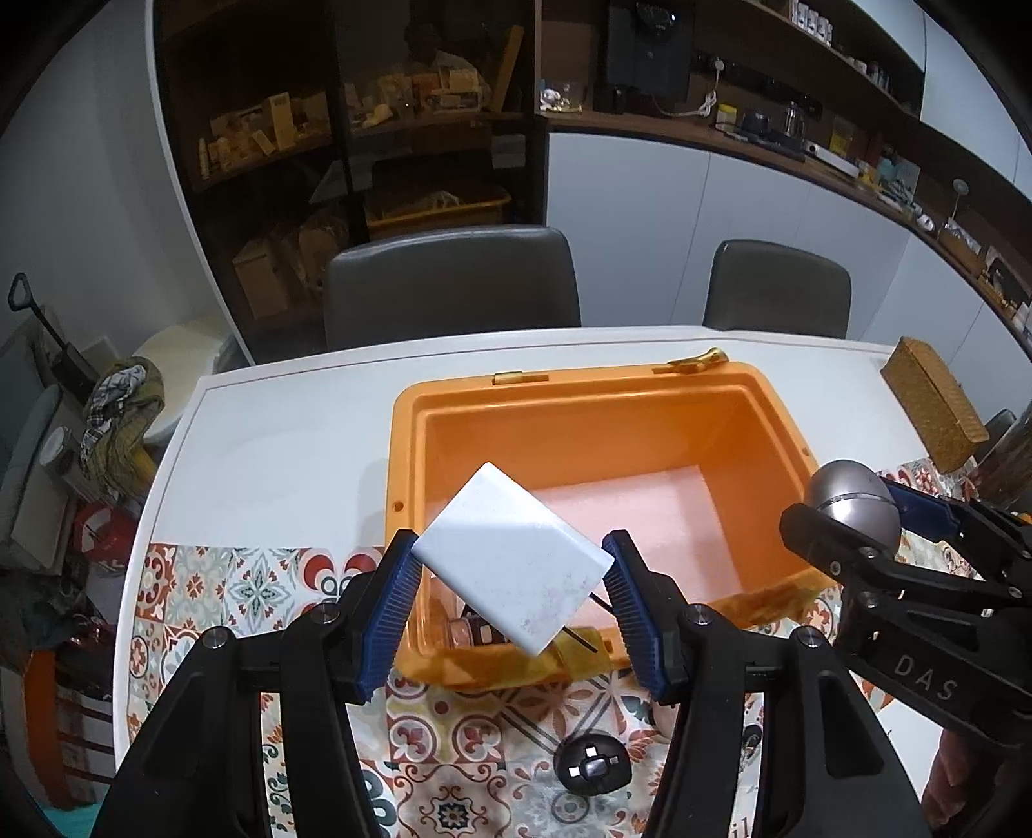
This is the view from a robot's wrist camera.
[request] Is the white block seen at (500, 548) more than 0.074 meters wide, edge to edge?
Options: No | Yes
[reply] No
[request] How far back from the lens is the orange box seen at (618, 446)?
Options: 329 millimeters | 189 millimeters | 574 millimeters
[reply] 329 millimeters
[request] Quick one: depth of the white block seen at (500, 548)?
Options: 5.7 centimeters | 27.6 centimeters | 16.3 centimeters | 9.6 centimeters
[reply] 9.6 centimeters
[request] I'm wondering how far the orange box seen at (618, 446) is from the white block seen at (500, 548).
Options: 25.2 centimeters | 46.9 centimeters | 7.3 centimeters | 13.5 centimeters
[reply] 25.2 centimeters
